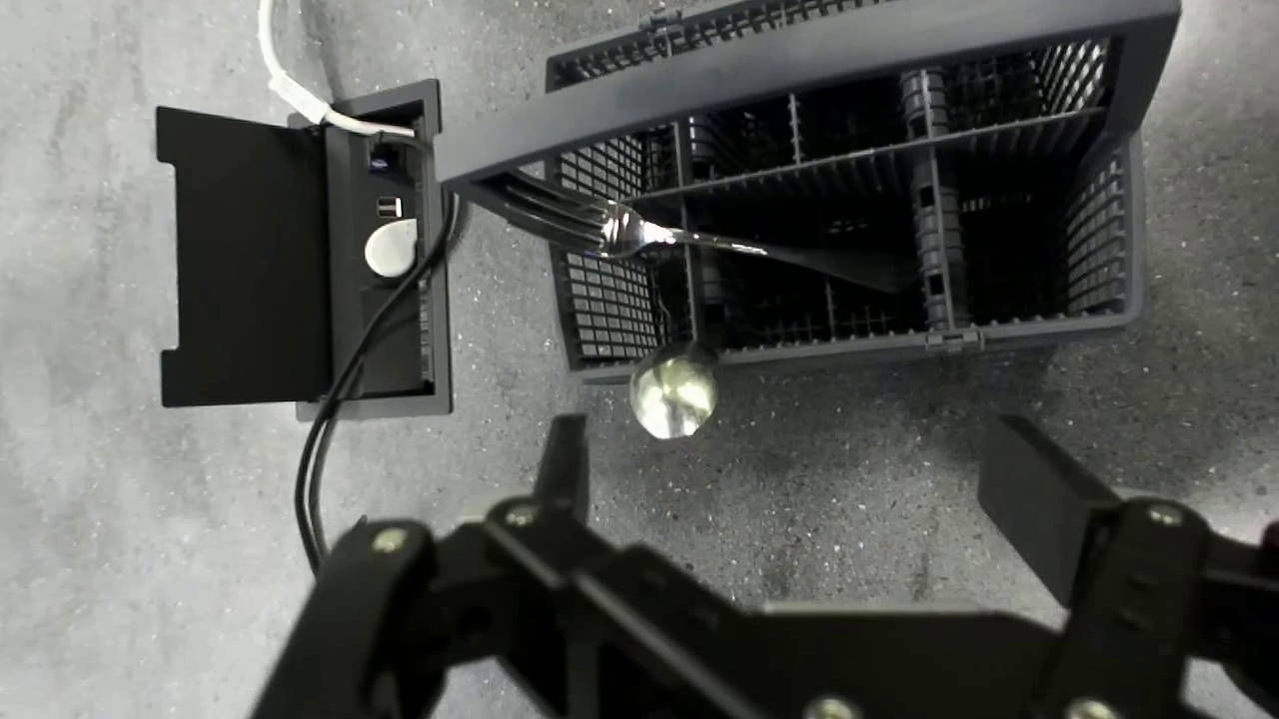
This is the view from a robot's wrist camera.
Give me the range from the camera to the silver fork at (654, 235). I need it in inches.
Depth: 12.3 in.
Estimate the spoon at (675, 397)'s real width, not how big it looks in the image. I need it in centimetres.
Roughly 3.6 cm.
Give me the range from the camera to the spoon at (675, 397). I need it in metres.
Looks like 0.285 m.
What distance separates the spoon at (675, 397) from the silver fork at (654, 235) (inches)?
Around 2.9 in.
